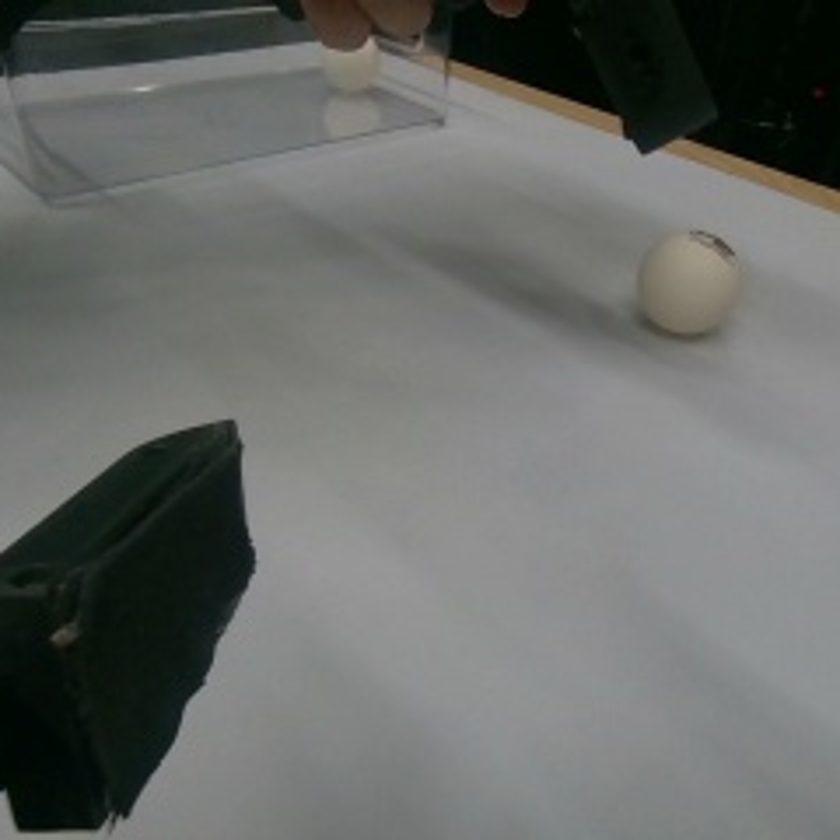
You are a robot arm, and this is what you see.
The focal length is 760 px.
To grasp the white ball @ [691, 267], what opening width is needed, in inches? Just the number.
1.5
